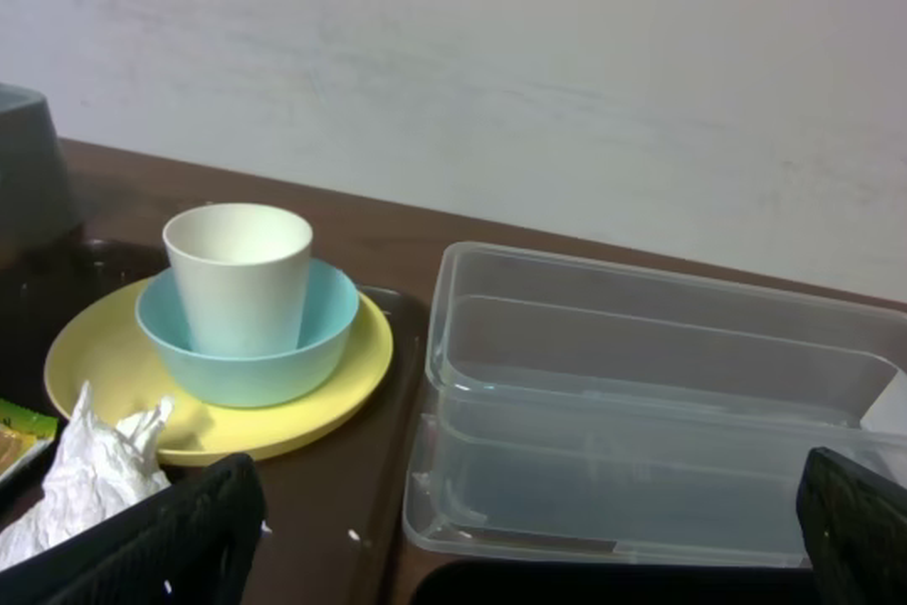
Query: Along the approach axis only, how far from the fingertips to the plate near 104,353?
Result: 20.4 cm.
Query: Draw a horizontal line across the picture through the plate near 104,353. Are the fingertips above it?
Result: No.
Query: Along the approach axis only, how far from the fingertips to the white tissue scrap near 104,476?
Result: 9.8 cm.
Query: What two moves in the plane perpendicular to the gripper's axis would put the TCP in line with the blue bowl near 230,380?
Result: 15.6 cm to the left, 8.9 cm down.
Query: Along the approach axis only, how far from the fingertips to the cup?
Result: 23.6 cm.
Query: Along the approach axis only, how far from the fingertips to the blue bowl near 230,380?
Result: 17.4 cm.
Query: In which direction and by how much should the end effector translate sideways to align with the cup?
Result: 16.9 cm to the left.
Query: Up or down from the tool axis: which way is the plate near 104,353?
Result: Down.
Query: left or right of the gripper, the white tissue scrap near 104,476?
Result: Left.
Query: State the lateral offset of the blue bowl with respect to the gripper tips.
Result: 15.6 cm to the left.
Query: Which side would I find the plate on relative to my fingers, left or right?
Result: Left.
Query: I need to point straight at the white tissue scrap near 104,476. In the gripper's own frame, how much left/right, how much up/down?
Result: 17.0 cm to the left, 8.6 cm down.
